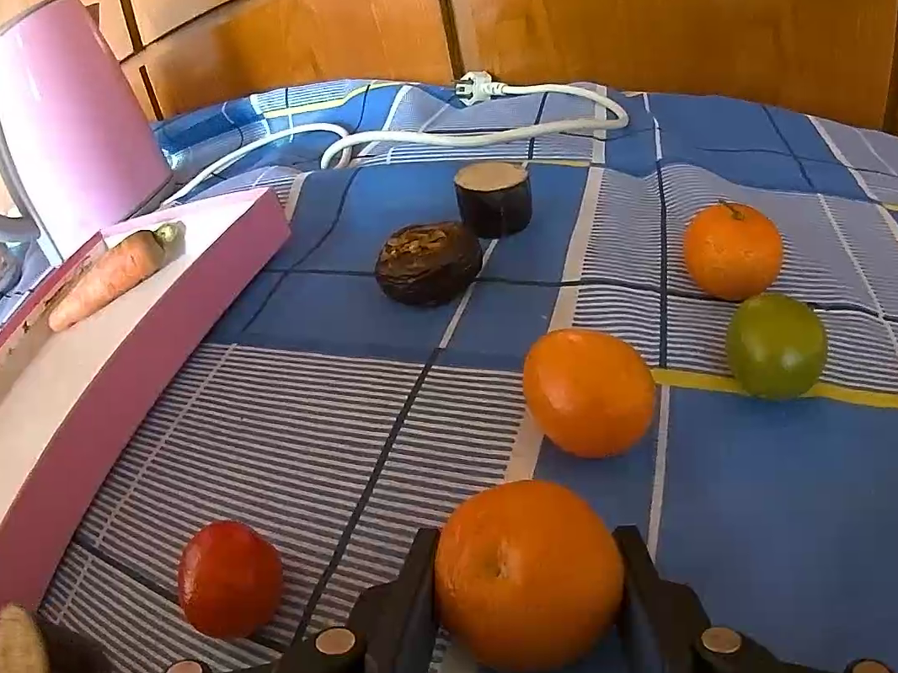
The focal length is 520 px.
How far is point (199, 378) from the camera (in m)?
0.184
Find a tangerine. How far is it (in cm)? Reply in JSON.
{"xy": [731, 243], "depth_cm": 17.1}
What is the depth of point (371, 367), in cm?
18.0
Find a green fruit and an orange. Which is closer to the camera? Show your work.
Green fruit: pixel (773, 343), depth ≈ 14.0 cm
Orange: pixel (526, 563), depth ≈ 9.4 cm
Depths: 9.4 < 14.0
Answer: orange
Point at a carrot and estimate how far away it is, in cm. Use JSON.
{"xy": [141, 251], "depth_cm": 23.4}
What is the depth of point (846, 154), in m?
0.280
